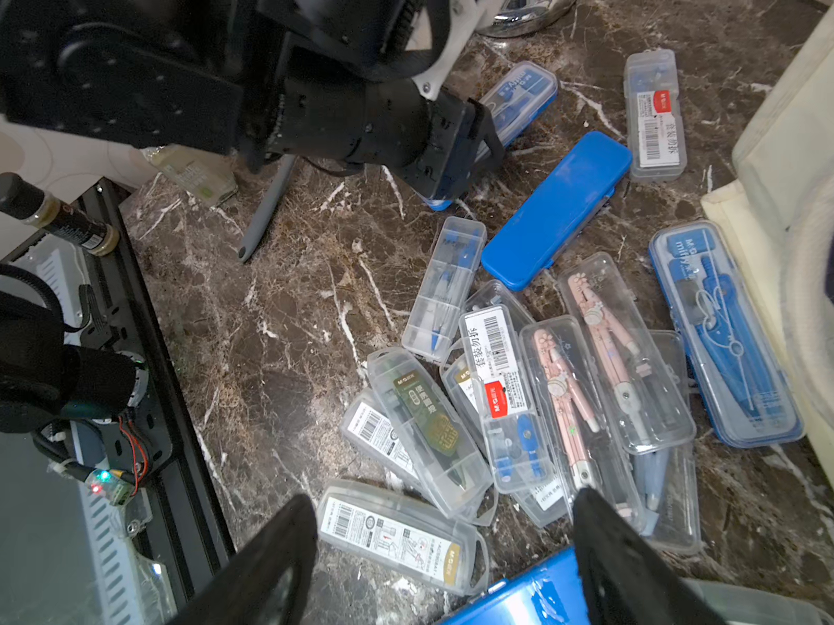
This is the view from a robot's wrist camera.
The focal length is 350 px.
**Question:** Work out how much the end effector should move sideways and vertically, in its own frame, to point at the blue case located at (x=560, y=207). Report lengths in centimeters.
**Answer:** Shift 10.2 cm to the right and 2.6 cm up.

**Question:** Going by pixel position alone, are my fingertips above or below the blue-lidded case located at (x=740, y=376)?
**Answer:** In the image, the fingertips are below the blue-lidded case located at (x=740, y=376).

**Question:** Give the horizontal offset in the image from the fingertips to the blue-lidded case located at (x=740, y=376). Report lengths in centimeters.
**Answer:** 20.6 cm to the right.

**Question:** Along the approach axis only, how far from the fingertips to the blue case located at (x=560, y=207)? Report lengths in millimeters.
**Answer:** Estimated 255 mm.

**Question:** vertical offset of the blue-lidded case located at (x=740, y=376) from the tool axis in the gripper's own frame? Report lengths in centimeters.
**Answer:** You'd move 5.9 cm down.

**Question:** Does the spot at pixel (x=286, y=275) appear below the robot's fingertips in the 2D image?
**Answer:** No.

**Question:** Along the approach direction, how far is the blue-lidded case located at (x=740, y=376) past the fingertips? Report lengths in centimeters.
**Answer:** Around 13.7 cm to go.

